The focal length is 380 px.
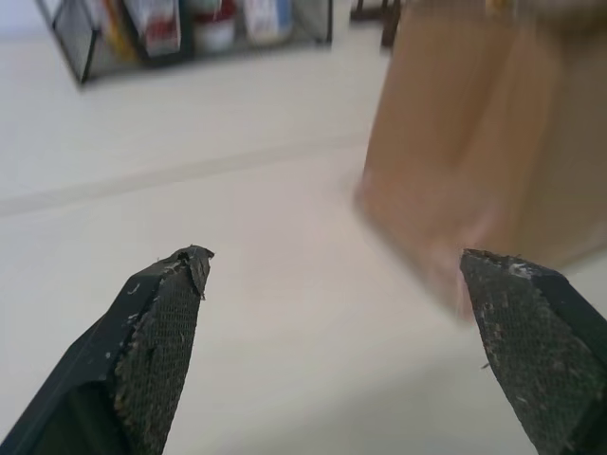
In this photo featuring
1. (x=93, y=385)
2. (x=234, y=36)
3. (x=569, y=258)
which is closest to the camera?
(x=93, y=385)

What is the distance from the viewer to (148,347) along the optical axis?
0.218 ft

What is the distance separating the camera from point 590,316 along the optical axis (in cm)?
6.5

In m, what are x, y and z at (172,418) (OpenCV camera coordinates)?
(-0.027, 0.038, 0.077)

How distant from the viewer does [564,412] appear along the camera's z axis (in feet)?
0.208

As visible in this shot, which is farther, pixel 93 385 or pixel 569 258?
pixel 569 258

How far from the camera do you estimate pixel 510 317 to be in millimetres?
79

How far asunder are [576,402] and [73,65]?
50.2 centimetres

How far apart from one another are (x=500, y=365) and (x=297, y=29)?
0.505 metres

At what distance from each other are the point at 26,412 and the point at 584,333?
89 mm

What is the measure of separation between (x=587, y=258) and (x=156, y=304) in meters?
0.233

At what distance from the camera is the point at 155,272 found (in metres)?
0.080

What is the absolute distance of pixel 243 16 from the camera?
465mm

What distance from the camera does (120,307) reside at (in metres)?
0.069

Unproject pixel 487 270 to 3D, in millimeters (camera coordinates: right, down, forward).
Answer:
(44, 9, 90)

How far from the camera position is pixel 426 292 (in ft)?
0.656

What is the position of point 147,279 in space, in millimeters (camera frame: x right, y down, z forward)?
(-31, 10, 76)

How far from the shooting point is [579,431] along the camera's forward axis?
0.062m

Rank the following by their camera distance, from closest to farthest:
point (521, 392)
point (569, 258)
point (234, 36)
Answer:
1. point (521, 392)
2. point (569, 258)
3. point (234, 36)

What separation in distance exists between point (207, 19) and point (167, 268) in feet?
1.525

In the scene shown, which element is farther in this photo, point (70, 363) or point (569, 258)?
point (569, 258)

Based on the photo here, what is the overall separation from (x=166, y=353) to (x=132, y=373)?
1.3cm
